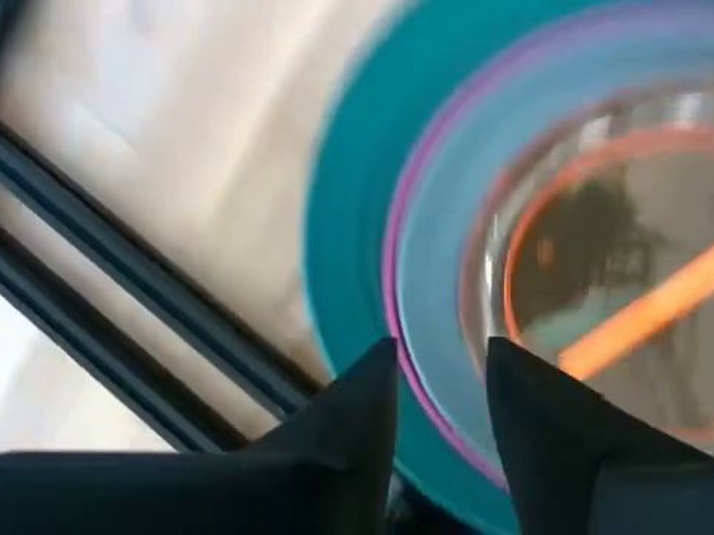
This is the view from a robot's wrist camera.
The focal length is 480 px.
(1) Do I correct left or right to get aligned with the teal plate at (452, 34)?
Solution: right
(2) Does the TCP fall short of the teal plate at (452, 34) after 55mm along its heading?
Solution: Yes
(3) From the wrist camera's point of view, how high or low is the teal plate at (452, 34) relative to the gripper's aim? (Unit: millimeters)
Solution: 79 up
